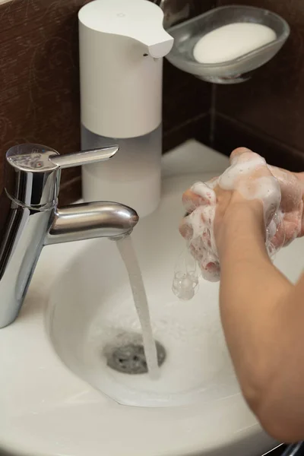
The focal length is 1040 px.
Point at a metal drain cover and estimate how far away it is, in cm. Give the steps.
Location: (131, 358)
Edges: (106, 359), (165, 355)
Size in pixels = sqrt((165 - 106)^2 + (359 - 355)^2) = 59 px
Real size: about 5.8 cm
Distance from the camera = focal length * real size / size in pixels = 1040 * 5.8 / 59 = 102.2 cm
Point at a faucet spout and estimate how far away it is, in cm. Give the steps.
Location: (91, 222)
Edges: (49, 228), (137, 215)
Size in pixels = sqrt((137 - 49)^2 + (228 - 215)^2) = 89 px
Real size: about 7.7 cm
Distance from the camera = focal length * real size / size in pixels = 1040 * 7.7 / 89 = 90.0 cm
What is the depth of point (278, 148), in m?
1.164
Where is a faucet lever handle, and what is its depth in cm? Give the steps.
Location: (42, 171)
Edges: (4, 185), (117, 147)
Size in pixels = sqrt((117 - 4)^2 + (185 - 147)^2) = 119 px
Real size: about 9.7 cm
Distance from the camera = focal length * real size / size in pixels = 1040 * 9.7 / 119 = 84.8 cm
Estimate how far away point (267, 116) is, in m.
1.156
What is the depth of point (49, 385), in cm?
88.1
